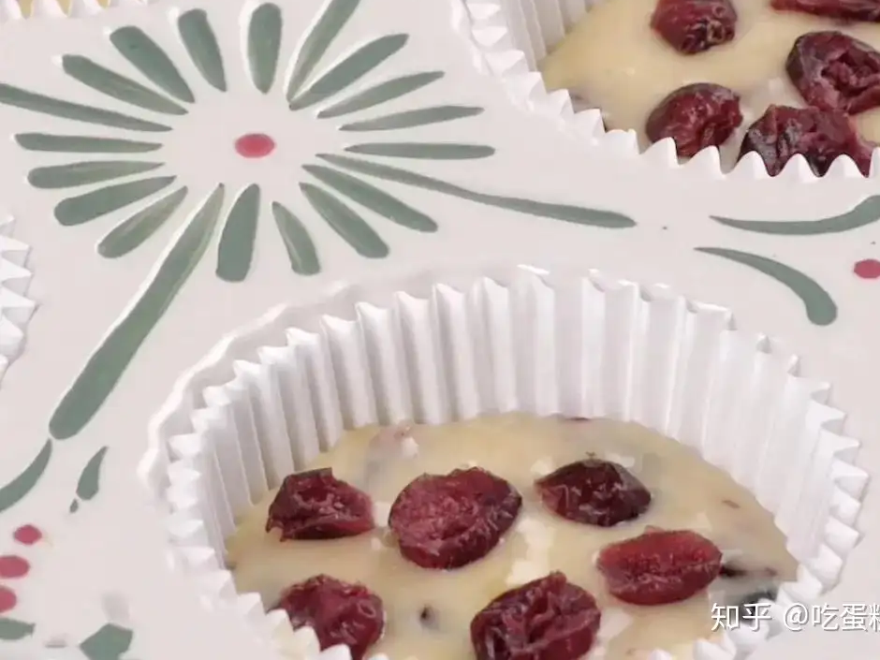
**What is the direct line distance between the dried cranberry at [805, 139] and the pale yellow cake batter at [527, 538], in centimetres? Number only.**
5.9

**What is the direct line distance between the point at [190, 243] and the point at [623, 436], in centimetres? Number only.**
5.0

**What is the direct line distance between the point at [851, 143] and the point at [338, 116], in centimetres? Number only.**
5.7

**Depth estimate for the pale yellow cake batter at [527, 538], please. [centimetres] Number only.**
29.0

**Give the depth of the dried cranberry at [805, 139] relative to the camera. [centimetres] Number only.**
32.1

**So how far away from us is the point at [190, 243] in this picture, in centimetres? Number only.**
30.5

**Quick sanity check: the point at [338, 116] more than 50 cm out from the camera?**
No.

